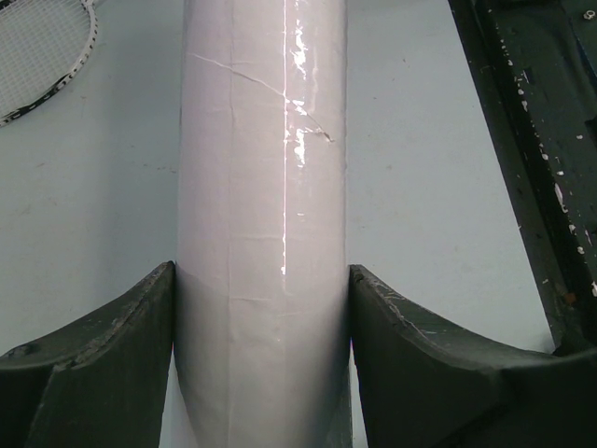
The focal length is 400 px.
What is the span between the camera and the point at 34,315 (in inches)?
13.04

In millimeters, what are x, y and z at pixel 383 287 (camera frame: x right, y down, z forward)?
(25, 19, 120)

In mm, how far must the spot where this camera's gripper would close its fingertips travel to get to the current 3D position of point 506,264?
234

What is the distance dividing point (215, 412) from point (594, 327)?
0.29m

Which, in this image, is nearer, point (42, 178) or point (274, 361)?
point (274, 361)

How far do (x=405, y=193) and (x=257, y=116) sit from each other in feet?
0.79

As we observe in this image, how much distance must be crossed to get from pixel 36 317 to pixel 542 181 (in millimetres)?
438

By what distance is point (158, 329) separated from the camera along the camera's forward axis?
0.364 feet

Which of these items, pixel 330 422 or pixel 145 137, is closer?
pixel 330 422

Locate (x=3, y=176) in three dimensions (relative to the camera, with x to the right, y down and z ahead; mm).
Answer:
(-307, -49, 392)

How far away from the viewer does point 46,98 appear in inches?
16.62

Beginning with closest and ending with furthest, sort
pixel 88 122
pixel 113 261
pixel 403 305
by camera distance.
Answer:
pixel 403 305
pixel 113 261
pixel 88 122

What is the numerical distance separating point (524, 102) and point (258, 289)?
0.35 m

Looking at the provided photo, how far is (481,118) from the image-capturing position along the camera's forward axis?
362mm

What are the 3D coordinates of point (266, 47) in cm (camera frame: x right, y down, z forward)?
(-1.1, -5.7, 12.8)

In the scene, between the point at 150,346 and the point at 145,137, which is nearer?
the point at 150,346

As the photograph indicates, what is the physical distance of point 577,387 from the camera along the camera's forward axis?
0.146 feet

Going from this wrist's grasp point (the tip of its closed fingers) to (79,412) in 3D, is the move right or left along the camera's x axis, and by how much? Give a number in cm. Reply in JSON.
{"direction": "left", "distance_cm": 2.4}

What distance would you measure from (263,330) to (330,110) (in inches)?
2.95

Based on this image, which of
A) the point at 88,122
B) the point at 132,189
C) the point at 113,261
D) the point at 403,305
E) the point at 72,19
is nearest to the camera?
the point at 403,305

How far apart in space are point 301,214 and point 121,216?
0.29 m

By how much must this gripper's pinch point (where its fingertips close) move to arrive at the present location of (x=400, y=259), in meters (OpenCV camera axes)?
(0.092, 0.009, 0.172)

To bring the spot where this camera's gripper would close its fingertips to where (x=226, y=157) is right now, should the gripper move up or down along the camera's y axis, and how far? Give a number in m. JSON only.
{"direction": "up", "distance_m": 0.039}

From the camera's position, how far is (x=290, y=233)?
0.12 metres

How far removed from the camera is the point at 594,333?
29.0 centimetres

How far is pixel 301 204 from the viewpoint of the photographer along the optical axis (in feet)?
0.40

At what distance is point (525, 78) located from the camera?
0.37 metres
